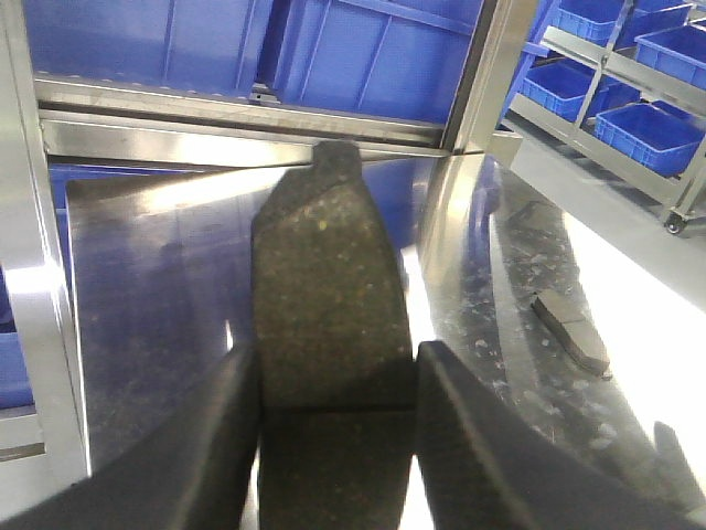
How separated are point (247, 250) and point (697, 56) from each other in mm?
2703

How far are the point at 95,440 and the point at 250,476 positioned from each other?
312mm

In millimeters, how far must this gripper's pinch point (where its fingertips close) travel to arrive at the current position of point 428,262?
485

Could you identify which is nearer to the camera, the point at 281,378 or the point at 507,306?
the point at 281,378

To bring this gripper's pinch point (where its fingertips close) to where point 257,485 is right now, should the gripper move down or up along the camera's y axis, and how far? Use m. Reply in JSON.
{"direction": "down", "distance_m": 0.022}

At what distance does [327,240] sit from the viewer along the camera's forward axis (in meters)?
0.110

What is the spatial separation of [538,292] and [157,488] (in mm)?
570

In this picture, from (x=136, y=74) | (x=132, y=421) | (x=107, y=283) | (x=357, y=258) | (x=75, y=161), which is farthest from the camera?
(x=136, y=74)

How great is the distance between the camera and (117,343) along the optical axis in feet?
1.433

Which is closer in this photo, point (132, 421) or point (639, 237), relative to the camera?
point (132, 421)

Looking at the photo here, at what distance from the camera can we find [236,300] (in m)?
0.497

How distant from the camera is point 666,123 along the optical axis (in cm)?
278.5

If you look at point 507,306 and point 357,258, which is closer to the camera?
point 357,258

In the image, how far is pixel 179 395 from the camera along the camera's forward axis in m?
0.404

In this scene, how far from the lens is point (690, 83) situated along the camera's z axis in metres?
2.432

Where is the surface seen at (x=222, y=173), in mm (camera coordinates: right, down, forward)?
(-146, -85, 684)

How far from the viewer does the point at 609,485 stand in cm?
6.9

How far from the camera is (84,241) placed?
0.537m

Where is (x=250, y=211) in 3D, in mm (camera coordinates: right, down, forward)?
(-101, -34, 623)

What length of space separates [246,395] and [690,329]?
24.14 inches

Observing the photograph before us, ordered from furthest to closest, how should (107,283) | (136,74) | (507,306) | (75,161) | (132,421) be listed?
(136,74) → (75,161) → (507,306) → (107,283) → (132,421)

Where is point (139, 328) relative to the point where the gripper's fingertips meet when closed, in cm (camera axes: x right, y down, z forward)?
(-16.5, 4.2, 33.3)

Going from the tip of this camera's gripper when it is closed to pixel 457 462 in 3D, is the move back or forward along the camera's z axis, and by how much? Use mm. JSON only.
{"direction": "back", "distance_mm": 32}

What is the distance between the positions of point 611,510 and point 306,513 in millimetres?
73

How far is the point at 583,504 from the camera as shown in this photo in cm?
6.3

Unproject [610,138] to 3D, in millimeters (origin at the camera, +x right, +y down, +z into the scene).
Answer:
(1387, -526, 2803)

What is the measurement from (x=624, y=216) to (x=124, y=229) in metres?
2.598
